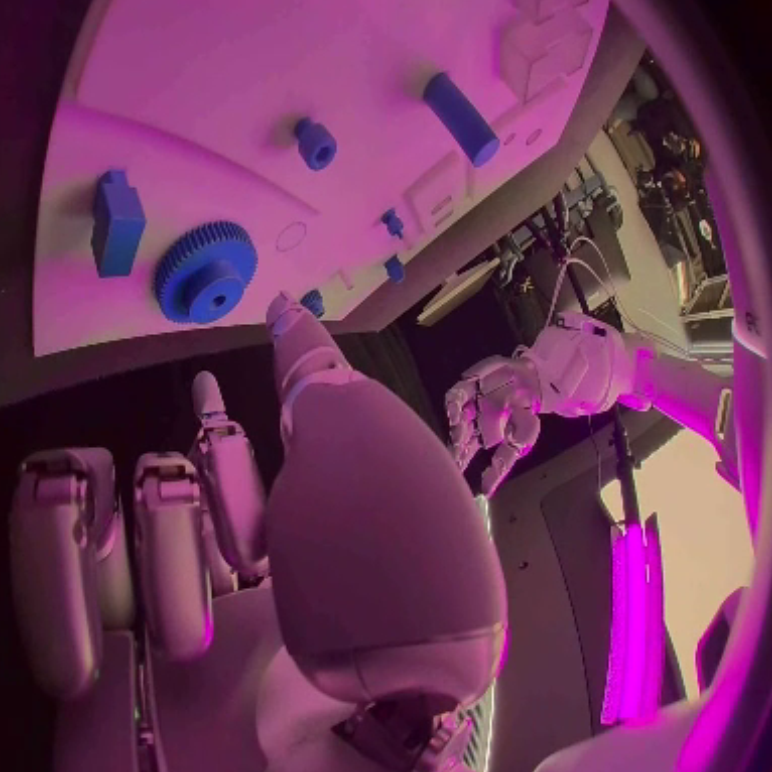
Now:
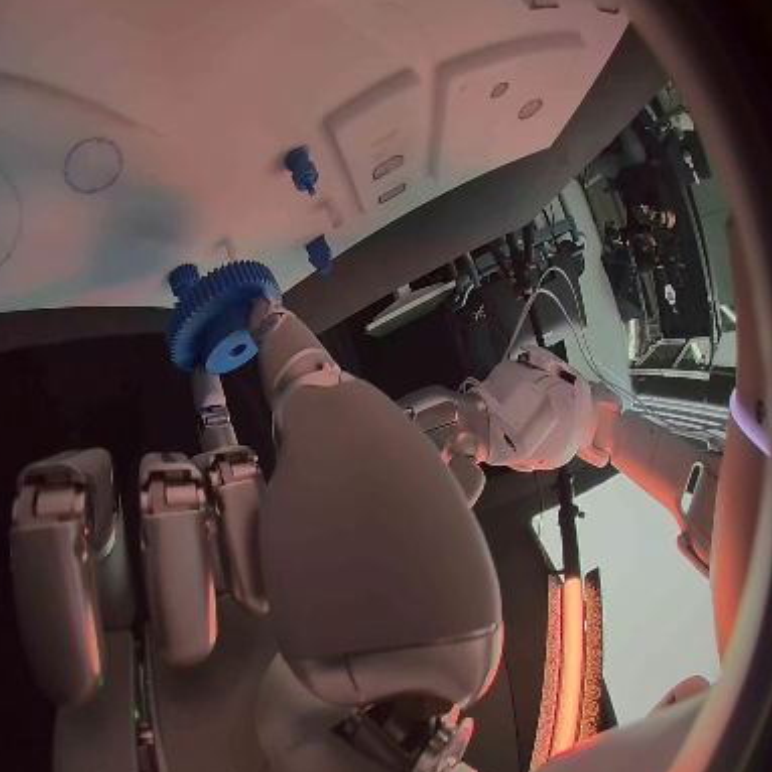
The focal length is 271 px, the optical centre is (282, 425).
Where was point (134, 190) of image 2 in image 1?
[304, 248]
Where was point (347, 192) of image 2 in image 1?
[414, 225]
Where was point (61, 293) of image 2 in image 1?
[240, 314]
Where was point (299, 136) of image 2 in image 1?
[390, 202]
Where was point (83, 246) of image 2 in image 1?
[266, 282]
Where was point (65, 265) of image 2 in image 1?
[251, 294]
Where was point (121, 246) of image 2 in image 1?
[285, 281]
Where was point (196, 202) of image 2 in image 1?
[331, 250]
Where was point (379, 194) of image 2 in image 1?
[435, 221]
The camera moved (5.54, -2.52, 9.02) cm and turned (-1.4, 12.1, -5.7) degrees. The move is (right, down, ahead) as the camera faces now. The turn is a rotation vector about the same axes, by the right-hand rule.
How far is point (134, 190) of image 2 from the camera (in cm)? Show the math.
Match in image 1: (304, 248)
Lens distortion: too large to triangulate
Estimated depth: about 9.5 cm
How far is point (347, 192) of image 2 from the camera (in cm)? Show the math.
Match in image 1: (414, 225)
Lens distortion: too large to triangulate
Estimated depth: about 17.2 cm
